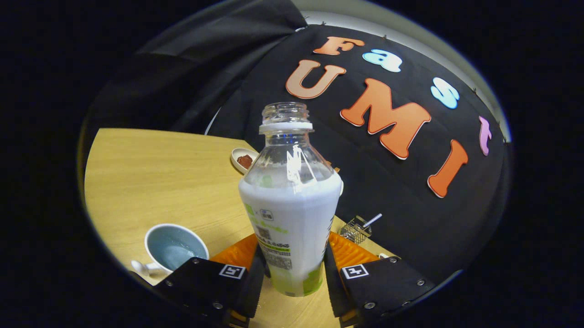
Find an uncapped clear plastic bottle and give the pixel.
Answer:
(290, 214)

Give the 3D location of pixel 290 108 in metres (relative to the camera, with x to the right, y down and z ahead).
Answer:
(-0.003, -0.042, 0.082)

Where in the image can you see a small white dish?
[243, 160]

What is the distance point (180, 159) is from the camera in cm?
32.8

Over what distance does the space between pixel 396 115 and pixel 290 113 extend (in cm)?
60.2

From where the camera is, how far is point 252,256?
0.294ft

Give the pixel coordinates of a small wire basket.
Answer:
(357, 229)

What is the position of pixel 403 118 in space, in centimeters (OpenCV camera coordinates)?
(43.6, -24.1, 45.6)

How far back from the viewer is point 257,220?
3.10 inches

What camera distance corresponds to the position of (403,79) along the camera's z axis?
43.7 cm

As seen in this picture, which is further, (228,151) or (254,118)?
(254,118)

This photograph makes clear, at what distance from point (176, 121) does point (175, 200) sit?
0.790 metres

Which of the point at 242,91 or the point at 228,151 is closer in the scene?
the point at 228,151

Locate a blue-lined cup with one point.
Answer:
(174, 249)

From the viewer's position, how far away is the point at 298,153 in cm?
8.2

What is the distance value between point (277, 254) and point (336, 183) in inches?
2.67

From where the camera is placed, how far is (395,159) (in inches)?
19.27

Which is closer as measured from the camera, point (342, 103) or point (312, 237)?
point (312, 237)

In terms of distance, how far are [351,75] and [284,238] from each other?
0.771 m

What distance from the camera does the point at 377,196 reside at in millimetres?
529

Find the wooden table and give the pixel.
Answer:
[155,177]

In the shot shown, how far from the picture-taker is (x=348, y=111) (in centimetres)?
55.1
